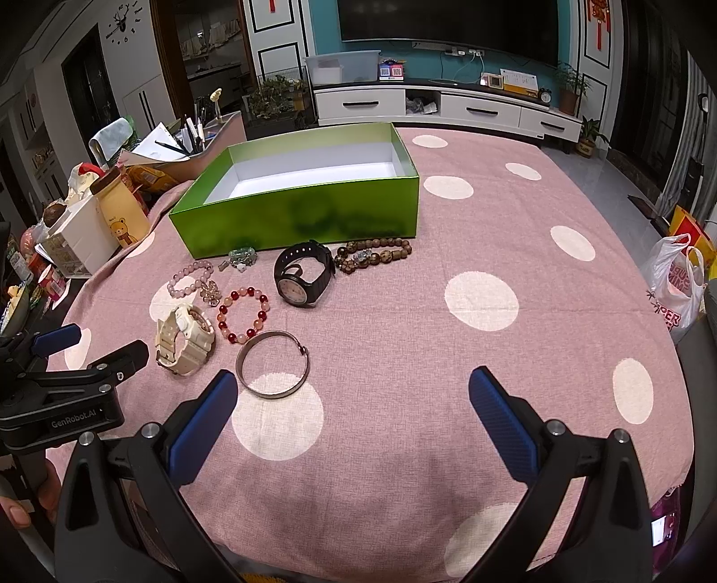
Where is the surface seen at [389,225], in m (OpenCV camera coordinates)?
(0.036, -0.068, 0.280)

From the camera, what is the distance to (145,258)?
33.2 centimetres

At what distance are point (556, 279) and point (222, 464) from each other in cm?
35.4

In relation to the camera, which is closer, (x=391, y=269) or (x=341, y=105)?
(x=391, y=269)

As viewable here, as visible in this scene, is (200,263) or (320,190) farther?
(200,263)

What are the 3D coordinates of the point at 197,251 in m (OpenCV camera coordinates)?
(-0.193, -0.049, 0.298)

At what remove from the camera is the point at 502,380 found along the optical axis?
183 millimetres

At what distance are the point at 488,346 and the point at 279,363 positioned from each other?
0.169 metres

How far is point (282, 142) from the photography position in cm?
38.5

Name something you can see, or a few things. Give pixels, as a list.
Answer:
- plain silver metal bangle [273, 363]

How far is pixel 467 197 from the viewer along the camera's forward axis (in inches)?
13.48

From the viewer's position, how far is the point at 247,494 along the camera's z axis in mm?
142

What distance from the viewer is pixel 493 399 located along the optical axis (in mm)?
84

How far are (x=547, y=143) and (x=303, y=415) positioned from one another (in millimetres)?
2491

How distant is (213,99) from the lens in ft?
1.249

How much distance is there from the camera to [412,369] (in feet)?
0.653

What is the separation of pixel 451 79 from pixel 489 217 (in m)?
2.012

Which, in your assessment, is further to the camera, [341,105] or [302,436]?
[341,105]
